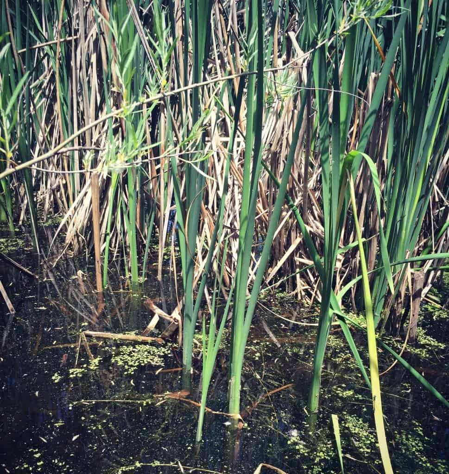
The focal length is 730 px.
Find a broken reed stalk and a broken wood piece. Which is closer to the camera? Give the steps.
Broken reed stalk: pixel (96, 232), depth: about 224.2 cm
Broken wood piece: pixel (122, 336), depth: about 197.4 cm
Compare the depths: 197.4 < 224.2
Closer: broken wood piece
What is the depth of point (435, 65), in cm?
182.3
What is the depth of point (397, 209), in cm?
194.7
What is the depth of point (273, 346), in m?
1.984
